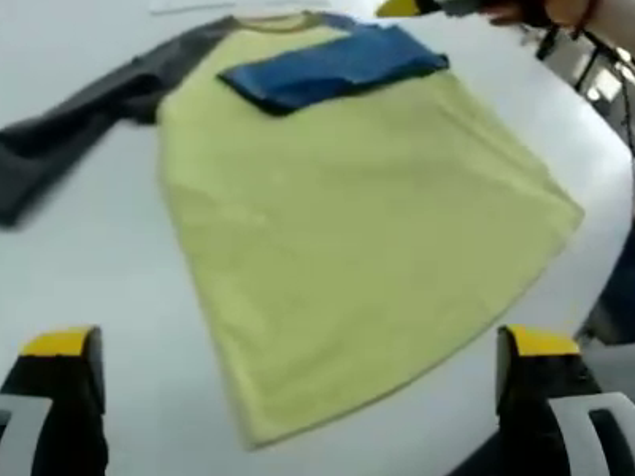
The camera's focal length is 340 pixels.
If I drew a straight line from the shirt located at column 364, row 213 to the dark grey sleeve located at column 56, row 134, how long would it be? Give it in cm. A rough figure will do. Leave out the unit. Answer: 25
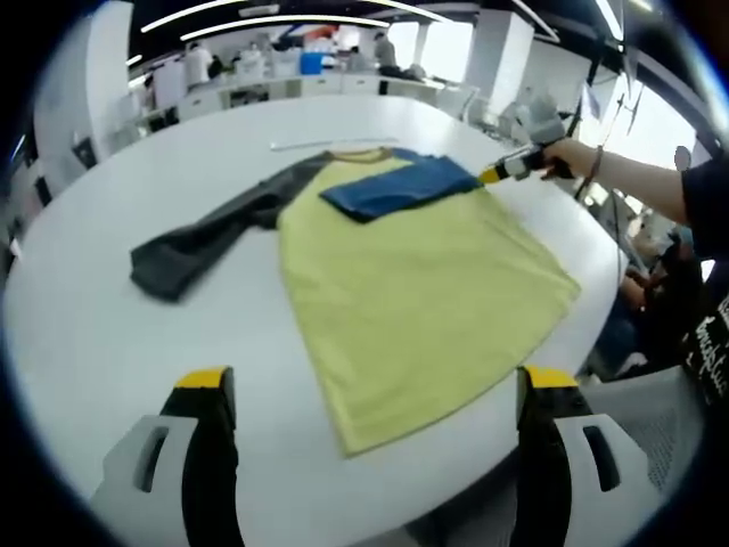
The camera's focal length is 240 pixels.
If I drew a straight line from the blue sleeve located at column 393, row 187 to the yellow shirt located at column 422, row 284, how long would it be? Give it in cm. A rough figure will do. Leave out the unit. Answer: 17
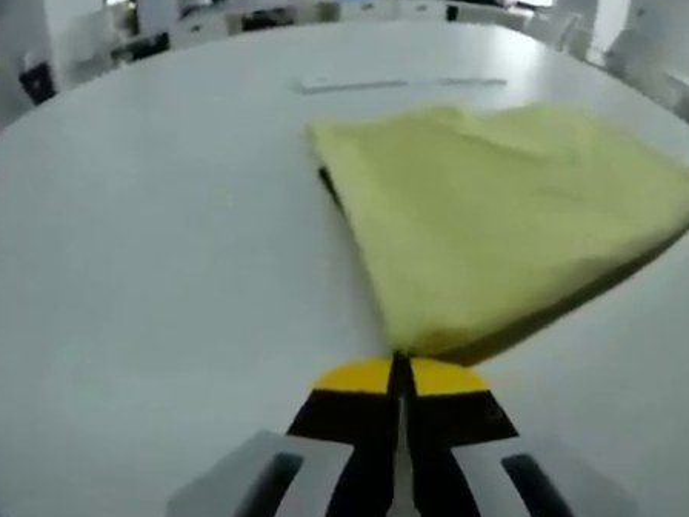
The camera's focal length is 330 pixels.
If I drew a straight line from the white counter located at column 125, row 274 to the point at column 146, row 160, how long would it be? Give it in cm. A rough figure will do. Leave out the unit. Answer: 15
